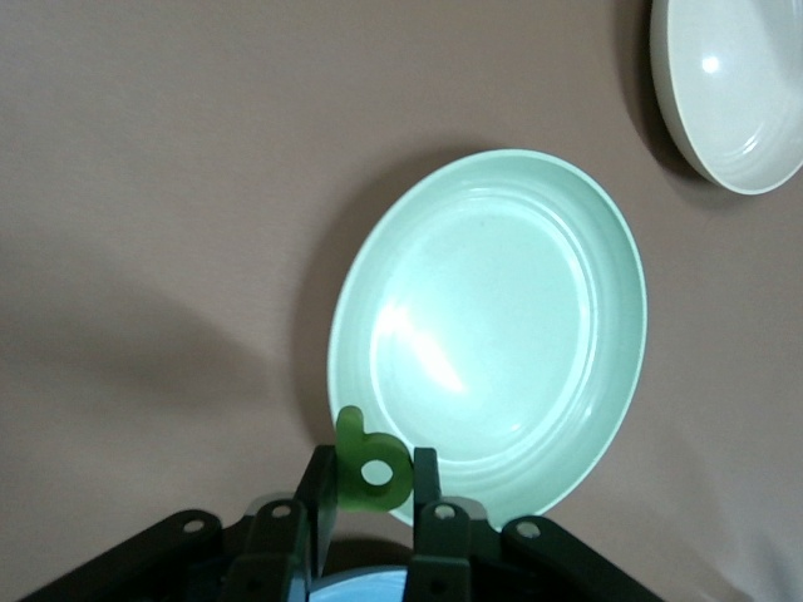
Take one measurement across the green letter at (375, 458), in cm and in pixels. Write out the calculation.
Real span ~ 2.2 cm
Edges: (336, 458), (410, 458)
Span in pixels = 410 - 336 = 74 px
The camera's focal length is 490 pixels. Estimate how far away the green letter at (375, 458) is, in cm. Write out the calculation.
Depth = focal length * real span / span in pixels = 490 * 2.2 / 74 = 14.6 cm
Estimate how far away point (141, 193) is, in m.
0.19
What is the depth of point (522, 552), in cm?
10.4
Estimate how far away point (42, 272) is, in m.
0.18
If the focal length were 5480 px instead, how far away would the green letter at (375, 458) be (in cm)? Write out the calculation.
Depth = focal length * real span / span in pixels = 5480 * 2.2 / 74 = 162.9 cm
